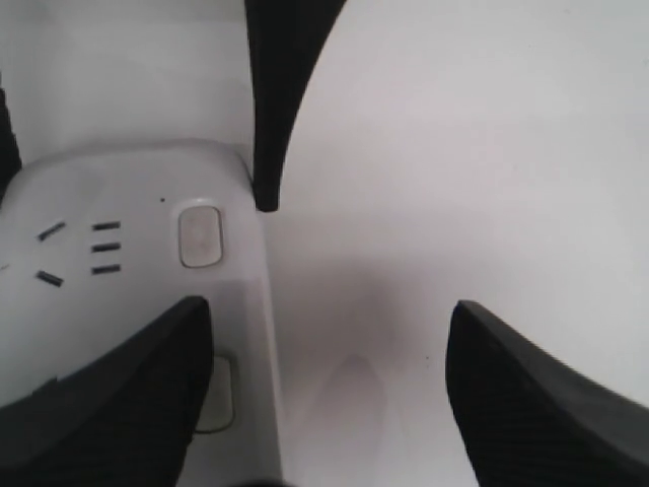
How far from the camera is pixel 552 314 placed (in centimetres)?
15.3

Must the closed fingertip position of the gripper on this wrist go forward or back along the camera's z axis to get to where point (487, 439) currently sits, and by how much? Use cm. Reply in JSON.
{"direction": "back", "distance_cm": 2.3}

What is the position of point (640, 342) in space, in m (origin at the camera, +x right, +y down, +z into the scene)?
(0.095, 0.036, 0.151)

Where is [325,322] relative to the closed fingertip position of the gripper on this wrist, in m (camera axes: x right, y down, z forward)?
(-0.001, -0.003, 0.031)

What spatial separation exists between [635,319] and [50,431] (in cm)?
15.8

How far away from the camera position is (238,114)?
172 millimetres

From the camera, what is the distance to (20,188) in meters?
0.136

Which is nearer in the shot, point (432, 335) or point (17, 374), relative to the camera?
point (17, 374)

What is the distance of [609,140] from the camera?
0.174m

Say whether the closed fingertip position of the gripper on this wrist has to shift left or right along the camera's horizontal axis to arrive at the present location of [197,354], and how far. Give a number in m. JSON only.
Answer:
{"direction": "left", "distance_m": 0.029}

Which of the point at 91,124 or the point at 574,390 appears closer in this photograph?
the point at 574,390

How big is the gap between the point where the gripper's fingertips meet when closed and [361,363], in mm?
30

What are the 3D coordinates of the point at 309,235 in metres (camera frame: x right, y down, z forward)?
(-0.004, 0.005, 0.159)

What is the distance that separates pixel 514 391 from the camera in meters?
0.085

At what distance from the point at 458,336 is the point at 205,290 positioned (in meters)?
0.063

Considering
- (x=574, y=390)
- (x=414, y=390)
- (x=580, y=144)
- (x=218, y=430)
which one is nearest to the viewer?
(x=574, y=390)

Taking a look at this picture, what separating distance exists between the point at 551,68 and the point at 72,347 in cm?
17.8

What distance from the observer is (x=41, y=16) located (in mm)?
182

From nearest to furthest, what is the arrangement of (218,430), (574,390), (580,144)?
(574,390) → (218,430) → (580,144)

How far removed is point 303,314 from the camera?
15.1 cm

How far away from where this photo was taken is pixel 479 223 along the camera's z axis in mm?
162

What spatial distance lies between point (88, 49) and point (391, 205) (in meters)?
0.120

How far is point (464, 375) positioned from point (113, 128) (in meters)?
0.135

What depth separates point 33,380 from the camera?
11.9 centimetres

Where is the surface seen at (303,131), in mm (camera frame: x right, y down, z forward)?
(-7, -31, 172)

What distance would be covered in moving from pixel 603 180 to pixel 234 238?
124 mm

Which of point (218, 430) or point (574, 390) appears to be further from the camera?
point (218, 430)
